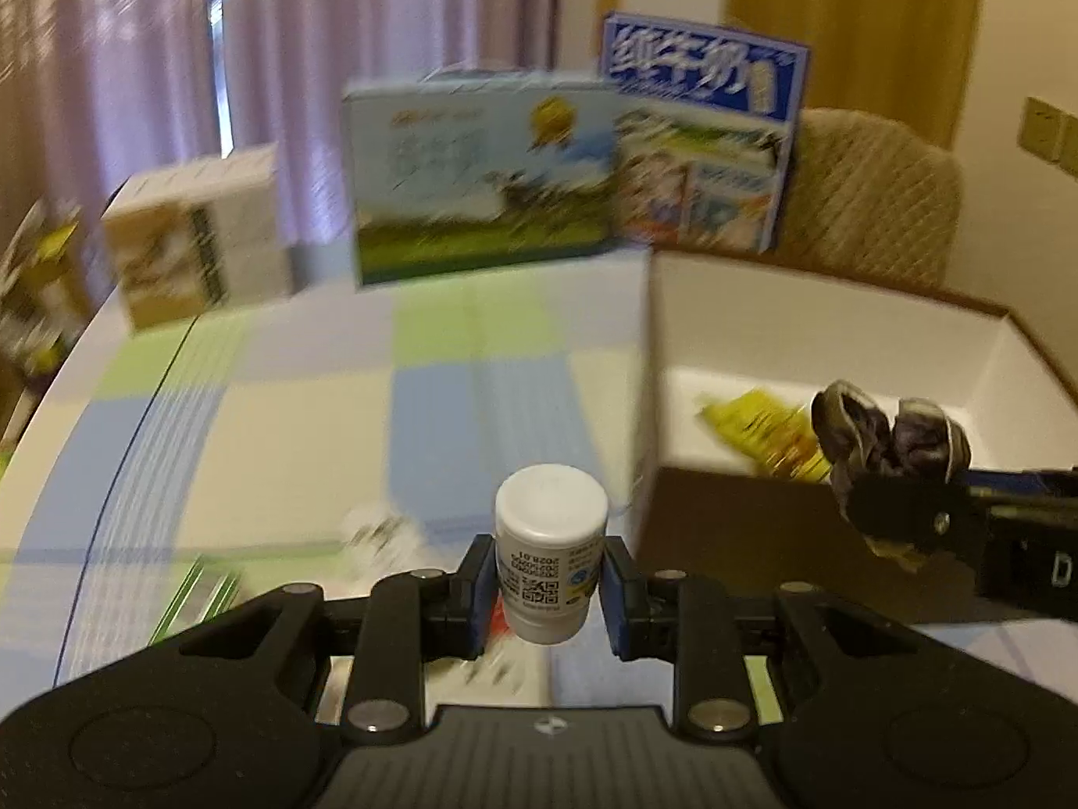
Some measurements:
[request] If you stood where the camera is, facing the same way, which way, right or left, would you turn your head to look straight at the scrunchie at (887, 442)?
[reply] right
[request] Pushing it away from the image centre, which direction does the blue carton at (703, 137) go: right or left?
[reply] right
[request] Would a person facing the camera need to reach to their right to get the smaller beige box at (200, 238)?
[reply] yes
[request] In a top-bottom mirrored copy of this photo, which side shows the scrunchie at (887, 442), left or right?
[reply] right
